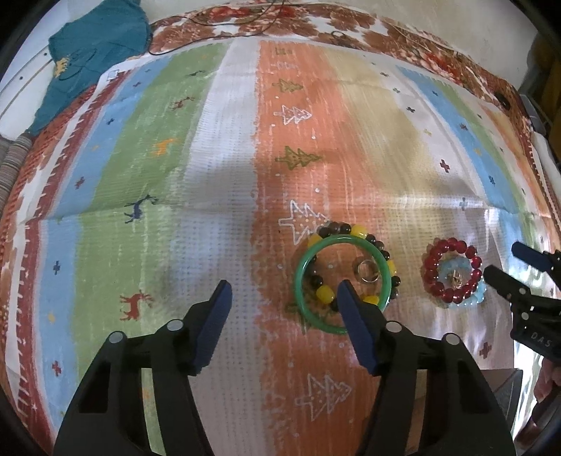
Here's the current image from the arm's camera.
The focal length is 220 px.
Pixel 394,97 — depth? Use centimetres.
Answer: approximately 26.2 centimetres
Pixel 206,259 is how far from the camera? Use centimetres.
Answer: approximately 15.0 centimetres
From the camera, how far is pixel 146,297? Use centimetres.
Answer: approximately 13.4 centimetres
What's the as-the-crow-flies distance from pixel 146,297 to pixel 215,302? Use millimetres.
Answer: approximately 86 millimetres
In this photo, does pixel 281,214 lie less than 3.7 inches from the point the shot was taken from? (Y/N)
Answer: N
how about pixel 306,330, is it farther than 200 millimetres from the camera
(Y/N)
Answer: N
